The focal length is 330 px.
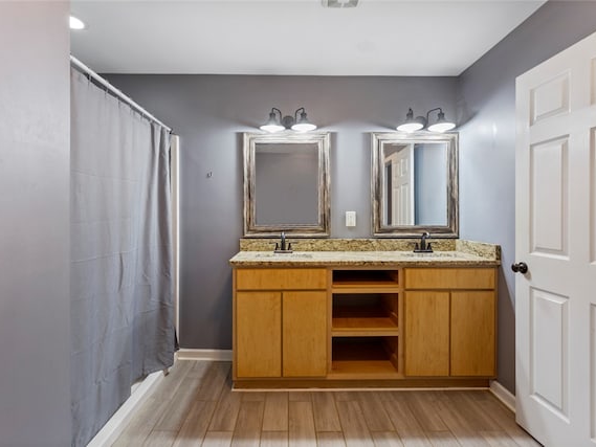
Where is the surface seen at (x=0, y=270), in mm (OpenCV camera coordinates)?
(-759, 120, 848)

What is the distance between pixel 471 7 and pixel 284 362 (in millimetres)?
2421

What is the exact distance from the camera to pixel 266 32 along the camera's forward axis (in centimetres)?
211

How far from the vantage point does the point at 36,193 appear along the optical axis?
964mm

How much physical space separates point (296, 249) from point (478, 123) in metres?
1.67

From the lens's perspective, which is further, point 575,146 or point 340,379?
point 340,379

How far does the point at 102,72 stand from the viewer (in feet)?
8.85

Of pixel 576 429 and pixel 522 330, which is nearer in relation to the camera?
pixel 576 429

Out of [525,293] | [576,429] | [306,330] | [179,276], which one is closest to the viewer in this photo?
[576,429]

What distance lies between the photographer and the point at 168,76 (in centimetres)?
274

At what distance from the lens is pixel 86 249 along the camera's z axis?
155 centimetres

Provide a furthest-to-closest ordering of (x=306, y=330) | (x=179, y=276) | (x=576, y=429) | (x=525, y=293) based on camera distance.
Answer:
(x=179, y=276) → (x=306, y=330) → (x=525, y=293) → (x=576, y=429)

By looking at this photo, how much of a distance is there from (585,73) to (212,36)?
2.02 metres

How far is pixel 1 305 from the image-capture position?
0.85 meters

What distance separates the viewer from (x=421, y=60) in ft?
8.16

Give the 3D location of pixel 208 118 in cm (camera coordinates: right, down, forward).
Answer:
(-74, -87, 276)

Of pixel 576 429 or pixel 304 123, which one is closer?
pixel 576 429

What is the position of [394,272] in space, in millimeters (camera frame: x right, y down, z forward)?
(675, 345, 2339)

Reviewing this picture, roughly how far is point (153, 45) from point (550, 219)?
103 inches

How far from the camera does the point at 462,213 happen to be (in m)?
2.71

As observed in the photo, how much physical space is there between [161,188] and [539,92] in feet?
7.76

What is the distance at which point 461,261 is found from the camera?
2.23 meters

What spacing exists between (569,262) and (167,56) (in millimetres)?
2766
